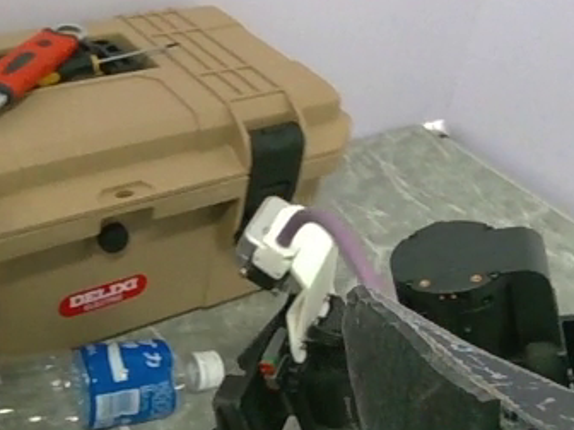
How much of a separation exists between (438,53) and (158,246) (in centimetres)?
57.7

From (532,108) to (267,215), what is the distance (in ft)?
2.262

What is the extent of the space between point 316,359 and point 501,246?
119 millimetres

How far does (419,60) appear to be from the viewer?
39.61 inches

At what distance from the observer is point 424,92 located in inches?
41.31

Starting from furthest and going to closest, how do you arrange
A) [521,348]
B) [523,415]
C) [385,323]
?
1. [521,348]
2. [385,323]
3. [523,415]

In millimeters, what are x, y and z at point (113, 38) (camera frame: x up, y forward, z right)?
(158, 641, -155)

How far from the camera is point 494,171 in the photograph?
0.997 m

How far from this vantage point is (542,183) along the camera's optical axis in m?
1.012

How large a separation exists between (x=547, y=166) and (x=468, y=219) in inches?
6.68

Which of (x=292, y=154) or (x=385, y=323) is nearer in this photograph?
(x=385, y=323)

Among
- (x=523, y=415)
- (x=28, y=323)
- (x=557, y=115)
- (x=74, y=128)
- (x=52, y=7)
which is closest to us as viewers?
(x=523, y=415)

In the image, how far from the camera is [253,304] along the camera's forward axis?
710 millimetres

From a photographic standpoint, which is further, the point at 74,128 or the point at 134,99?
the point at 134,99

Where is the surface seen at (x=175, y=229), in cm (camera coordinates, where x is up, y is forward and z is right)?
(-1.2, 58.9, -9.1)

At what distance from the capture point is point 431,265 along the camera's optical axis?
0.358 m

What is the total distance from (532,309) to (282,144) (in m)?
0.270

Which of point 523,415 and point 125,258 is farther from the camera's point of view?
point 125,258

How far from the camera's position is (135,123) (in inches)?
20.85

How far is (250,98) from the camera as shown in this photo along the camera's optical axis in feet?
1.921

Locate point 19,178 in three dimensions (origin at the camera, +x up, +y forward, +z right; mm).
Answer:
(25, 472, -179)

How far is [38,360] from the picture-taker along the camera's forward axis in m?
0.534

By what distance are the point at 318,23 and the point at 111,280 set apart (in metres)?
0.429
